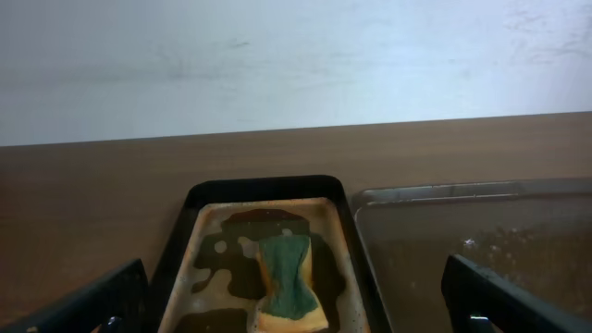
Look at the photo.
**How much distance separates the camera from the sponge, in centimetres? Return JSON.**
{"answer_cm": 27.0}

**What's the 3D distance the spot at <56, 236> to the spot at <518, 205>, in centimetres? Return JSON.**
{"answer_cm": 58.5}

